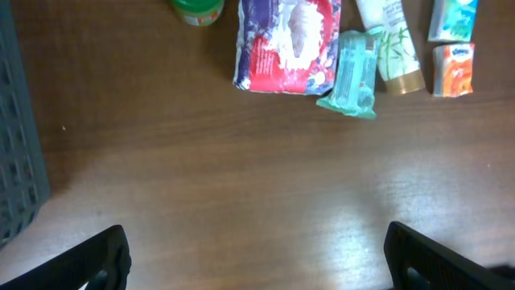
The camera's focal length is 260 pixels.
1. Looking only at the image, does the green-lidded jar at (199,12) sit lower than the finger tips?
No.
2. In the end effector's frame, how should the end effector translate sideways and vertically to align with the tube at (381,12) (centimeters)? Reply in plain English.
The in-plane displacement from the gripper axis to the tube at (381,12) amounts to 16.7cm to the right and 8.0cm up.
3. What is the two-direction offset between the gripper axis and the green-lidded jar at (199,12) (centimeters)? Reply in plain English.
The in-plane displacement from the gripper axis to the green-lidded jar at (199,12) amounts to 6.7cm to the left and 7.8cm up.
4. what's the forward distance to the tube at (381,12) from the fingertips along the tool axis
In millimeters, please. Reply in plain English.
The along-axis distance from the fingertips to the tube at (381,12) works out to 325mm.
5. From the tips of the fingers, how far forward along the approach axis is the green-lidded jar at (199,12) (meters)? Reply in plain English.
To be level with the green-lidded jar at (199,12), the gripper must still advance 0.254m.
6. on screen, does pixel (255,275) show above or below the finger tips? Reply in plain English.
In the photo, pixel (255,275) is below the finger tips.
